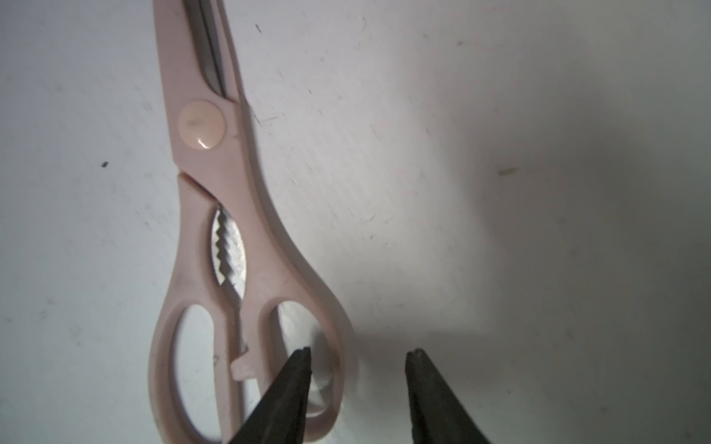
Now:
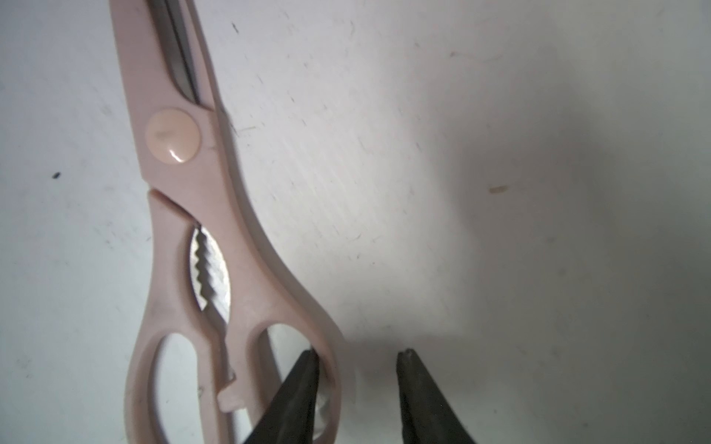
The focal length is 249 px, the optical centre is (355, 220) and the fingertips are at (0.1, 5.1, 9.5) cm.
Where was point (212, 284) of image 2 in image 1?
[230, 262]
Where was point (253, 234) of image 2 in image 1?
[268, 216]
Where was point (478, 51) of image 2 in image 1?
[485, 39]
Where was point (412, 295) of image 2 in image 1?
[424, 275]
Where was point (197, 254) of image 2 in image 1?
[218, 234]
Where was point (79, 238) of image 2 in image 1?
[122, 218]
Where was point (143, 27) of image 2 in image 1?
[180, 29]
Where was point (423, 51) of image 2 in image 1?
[431, 42]
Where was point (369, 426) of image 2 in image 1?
[376, 406]
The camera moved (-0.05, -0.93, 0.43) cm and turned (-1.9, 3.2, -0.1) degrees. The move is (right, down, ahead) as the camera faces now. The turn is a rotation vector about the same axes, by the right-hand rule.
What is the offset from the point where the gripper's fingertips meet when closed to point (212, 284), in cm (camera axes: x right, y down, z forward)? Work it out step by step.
Match in image 1: (230, 262)
Lens distortion: small
With the camera's turn undone = (230, 262) rotated by (1.9, -3.2, 0.1) degrees = (213, 254)
Disparity in y = 254 − 284 = -30 px
Pixels from centre = 254 − 220 = 34 px
Depth = (focal length × move down − pixels from centre × move ahead) / disparity = (249 × (-0.93) − 34 × 0.43) / (-30) = (-231.57 − 14.62) / (-30) = -246.19 / (-30) = 8.2 cm
Right of the camera = (x − centre x) × depth / focal length = (212 − 355) × 8.2 / 249 = -4.7 cm
Down from the camera = (y − centre y) × depth / focal length = (284 − 220) × 8.2 / 249 = 2.1 cm
From the fingertips = (right, down, depth) − fingertips = (-4.7, 2.1, 8.2) − (0.1, 5.1, 9.5) = (-4.8, -3.0, -1.3) cm
If I closed now, would that point be between the fingertips? no
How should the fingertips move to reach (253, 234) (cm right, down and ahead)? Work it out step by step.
Match in image 1: (268, 216)
Lens distortion: small
With the camera's turn undone = (268, 216) rotated by (1.9, -3.2, 0.1) degrees = (252, 207)
Disparity in y = 207 − 234 = -27 px
Pixels from centre = 207 − 220 = -13 px
Depth = (focal length × move down − pixels from centre × move ahead) / disparity = (249 × (-0.93) − (-13) × 0.43) / (-27) = (-231.57 − (-5.59)) / (-27) = -225.98 / (-27) = 8.4 cm
Right of the camera = (x − centre x) × depth / focal length = (253 − 355) × 8.4 / 249 = -3.4 cm
Down from the camera = (y − centre y) × depth / focal length = (234 − 220) × 8.4 / 249 = 0.5 cm
From the fingertips = (right, down, depth) − fingertips = (-3.4, 0.5, 8.4) − (0.1, 5.1, 9.5) = (-3.5, -4.6, -1.1) cm
If I closed now, would that point be between the fingertips? no
